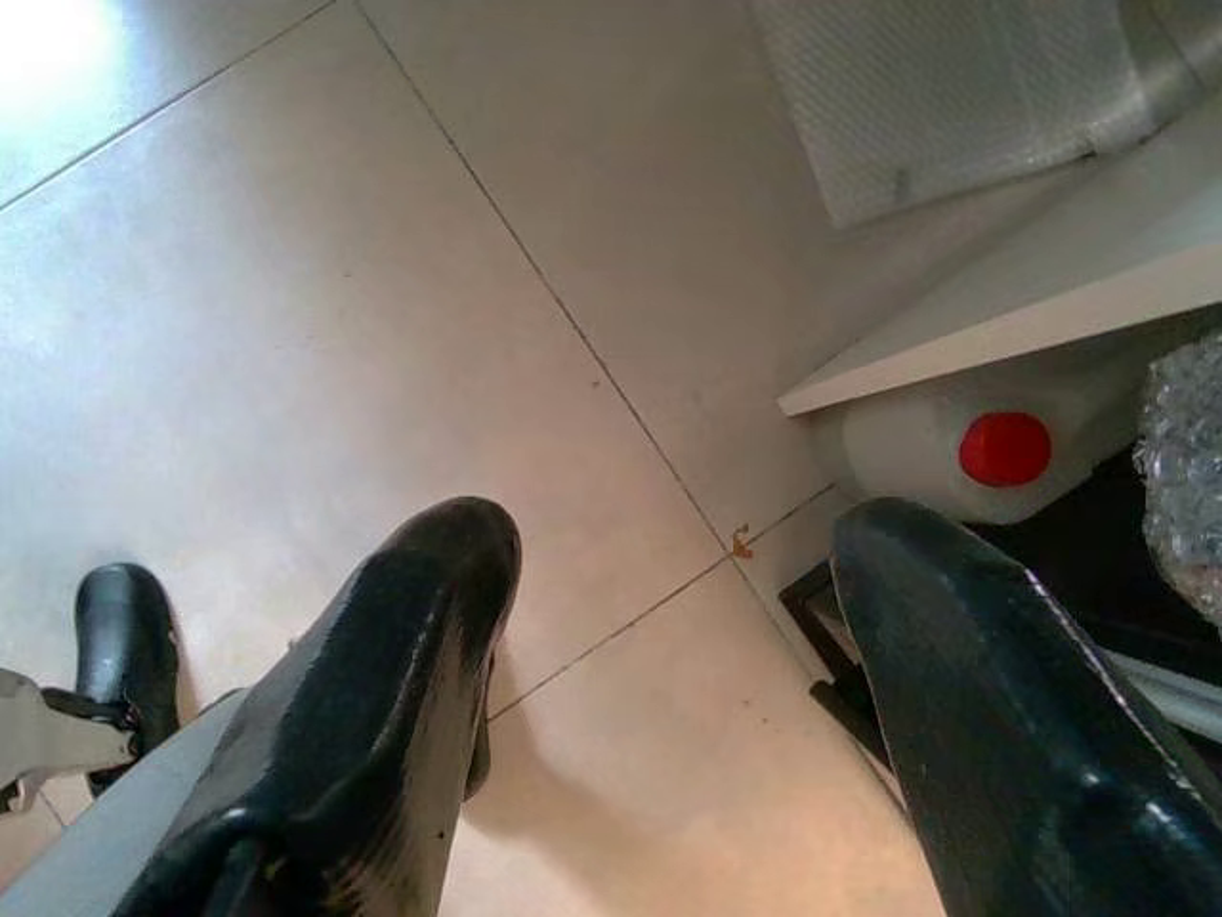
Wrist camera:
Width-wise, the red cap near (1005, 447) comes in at 2.2 inches.
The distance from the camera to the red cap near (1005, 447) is 18.7 inches.
